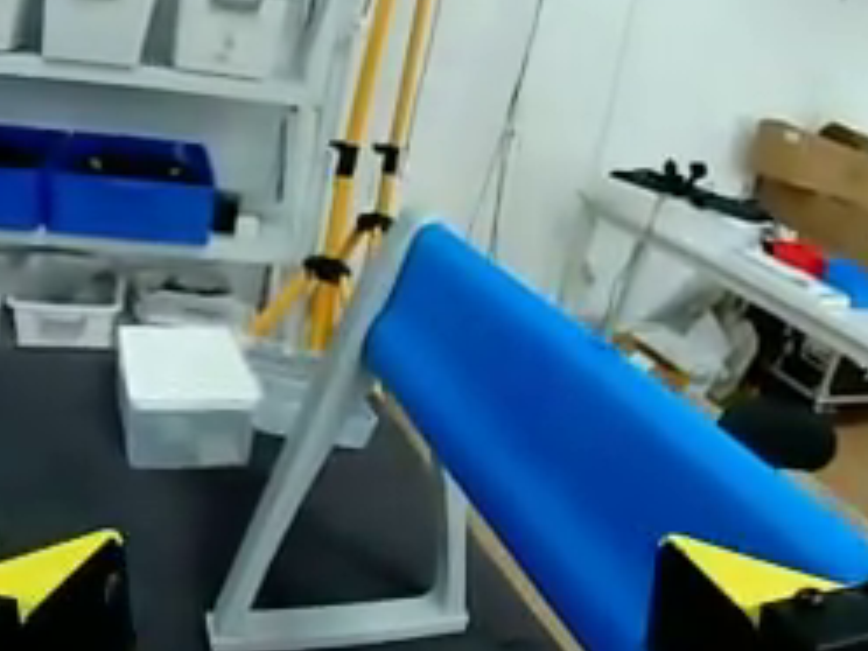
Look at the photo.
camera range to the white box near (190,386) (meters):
0.559
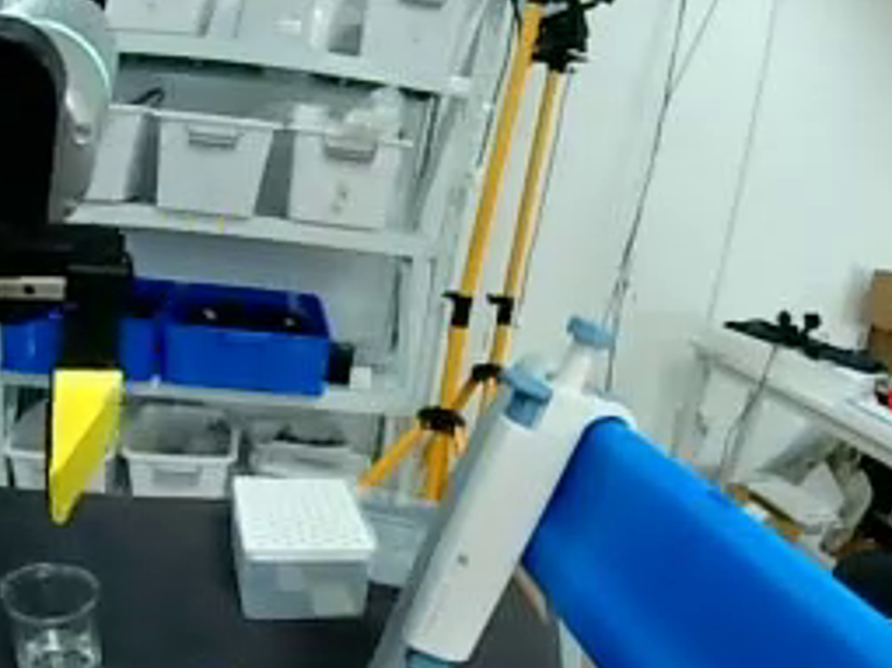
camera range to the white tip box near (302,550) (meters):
0.541
